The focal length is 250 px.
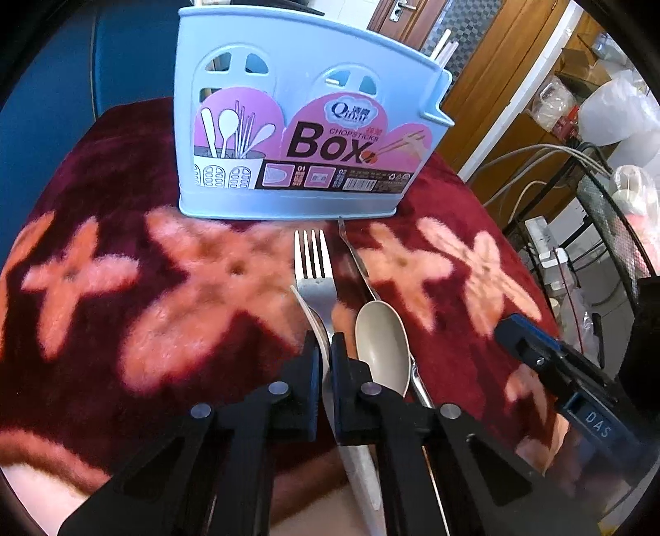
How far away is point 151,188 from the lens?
0.158m

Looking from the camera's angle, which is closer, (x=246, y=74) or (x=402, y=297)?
(x=246, y=74)

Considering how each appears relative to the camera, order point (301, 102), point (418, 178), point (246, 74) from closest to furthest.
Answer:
point (246, 74), point (301, 102), point (418, 178)

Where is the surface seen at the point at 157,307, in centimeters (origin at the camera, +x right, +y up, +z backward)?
(-9.2, -1.7, -11.3)

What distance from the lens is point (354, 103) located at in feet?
0.381

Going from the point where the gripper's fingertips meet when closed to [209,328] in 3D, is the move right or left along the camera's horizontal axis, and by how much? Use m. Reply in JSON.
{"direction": "left", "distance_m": 0.061}

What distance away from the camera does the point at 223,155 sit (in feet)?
0.414

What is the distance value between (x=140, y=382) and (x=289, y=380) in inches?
3.04

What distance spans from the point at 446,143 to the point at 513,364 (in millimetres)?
1504

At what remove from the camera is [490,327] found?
0.590 ft

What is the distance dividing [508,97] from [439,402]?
1608 mm

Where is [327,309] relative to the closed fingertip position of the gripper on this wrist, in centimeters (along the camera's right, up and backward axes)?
(-0.1, 1.5, -1.6)

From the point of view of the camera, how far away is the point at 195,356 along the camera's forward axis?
0.351ft

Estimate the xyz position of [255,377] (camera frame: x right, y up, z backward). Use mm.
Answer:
(-36, -49, -112)

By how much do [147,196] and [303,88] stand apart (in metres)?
0.142

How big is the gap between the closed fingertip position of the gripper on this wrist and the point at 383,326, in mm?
30

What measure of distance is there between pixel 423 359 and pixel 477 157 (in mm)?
1566

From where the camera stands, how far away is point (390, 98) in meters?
0.117

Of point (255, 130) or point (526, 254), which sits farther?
point (526, 254)

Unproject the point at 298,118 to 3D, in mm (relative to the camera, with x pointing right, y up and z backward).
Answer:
(-17, 85, -117)

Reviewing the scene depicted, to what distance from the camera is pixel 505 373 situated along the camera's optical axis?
15.7 centimetres

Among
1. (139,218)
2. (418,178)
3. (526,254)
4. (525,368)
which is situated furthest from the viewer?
(526,254)

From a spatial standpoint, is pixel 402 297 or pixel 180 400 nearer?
pixel 180 400

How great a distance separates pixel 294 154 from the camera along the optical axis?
0.139 m

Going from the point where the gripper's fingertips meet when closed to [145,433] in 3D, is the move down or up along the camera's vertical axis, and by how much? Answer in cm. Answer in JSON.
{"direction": "down", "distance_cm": 3.8}

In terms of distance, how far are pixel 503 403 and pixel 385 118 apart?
0.713 feet

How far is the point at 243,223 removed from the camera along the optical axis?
0.543 feet
